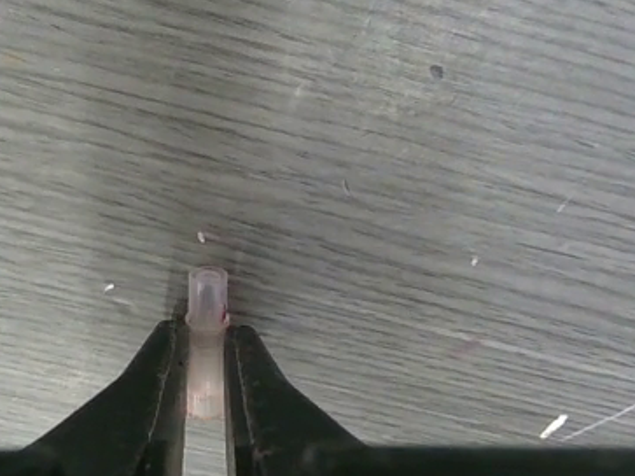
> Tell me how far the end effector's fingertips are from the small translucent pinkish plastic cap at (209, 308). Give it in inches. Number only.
0.3
